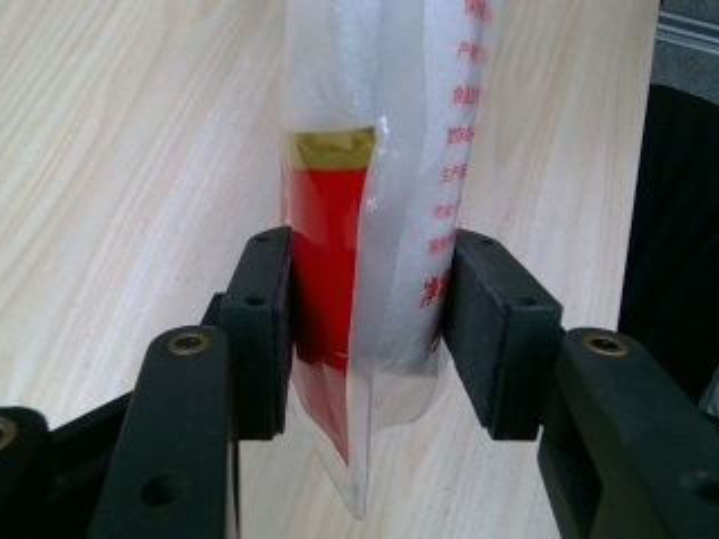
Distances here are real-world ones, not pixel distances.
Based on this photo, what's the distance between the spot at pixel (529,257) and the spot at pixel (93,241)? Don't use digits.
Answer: twenty centimetres
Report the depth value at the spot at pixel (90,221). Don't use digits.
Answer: twenty-two centimetres
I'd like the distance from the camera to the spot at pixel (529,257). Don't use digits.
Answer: twenty-two centimetres
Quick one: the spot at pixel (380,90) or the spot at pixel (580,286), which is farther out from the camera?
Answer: the spot at pixel (580,286)
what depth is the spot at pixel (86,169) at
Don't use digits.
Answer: twenty-three centimetres
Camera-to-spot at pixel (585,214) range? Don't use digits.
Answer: twenty-three centimetres
